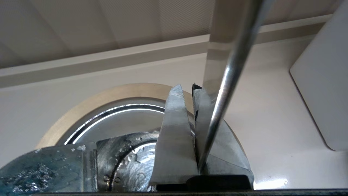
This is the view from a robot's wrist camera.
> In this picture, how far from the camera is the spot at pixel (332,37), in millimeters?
about 202 millimeters
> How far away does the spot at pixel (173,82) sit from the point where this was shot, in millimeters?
about 287 millimeters
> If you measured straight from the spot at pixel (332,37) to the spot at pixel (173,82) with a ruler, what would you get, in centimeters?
about 20.9 centimeters
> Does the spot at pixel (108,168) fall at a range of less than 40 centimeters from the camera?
yes
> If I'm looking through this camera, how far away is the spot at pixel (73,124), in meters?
about 0.244 meters
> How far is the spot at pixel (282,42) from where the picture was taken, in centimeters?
about 31.5 centimeters
